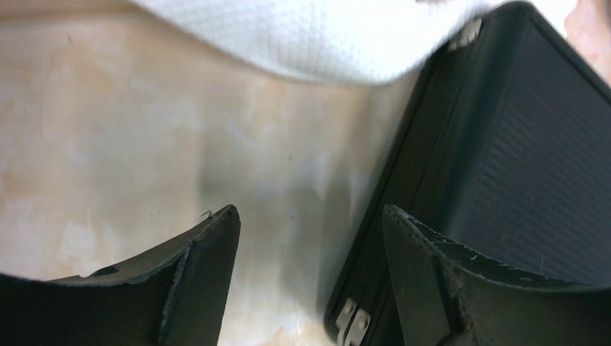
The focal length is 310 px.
**Question:** Please report the distance between the fingertips and the black case at (508, 112). (Unit: m) Roughly is fine.
**Answer:** 0.11 metres

